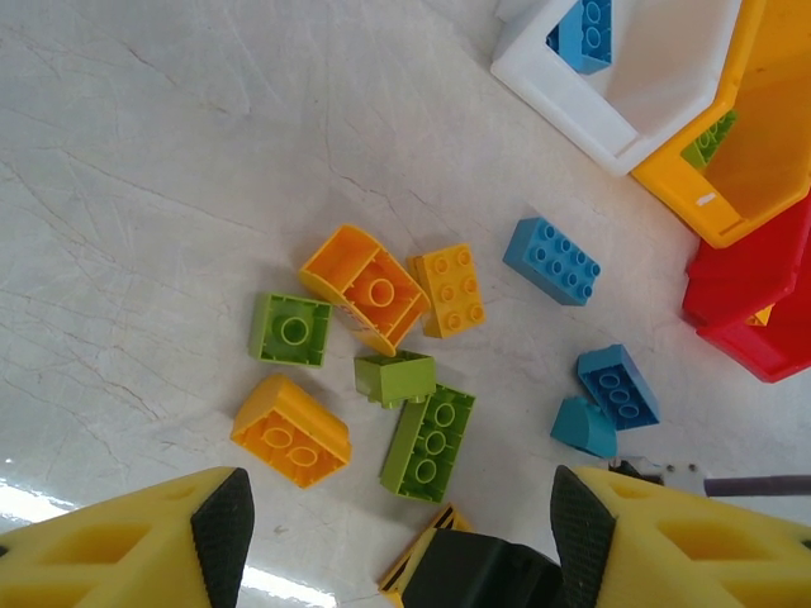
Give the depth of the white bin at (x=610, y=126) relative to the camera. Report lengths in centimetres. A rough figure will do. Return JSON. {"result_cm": 31}
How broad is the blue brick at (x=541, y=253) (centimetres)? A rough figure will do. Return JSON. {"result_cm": 4}
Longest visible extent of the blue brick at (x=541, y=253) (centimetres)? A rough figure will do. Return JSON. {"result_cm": 7}
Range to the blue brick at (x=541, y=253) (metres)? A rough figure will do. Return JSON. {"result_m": 0.31}
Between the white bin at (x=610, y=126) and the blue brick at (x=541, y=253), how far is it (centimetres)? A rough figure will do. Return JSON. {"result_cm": 9}
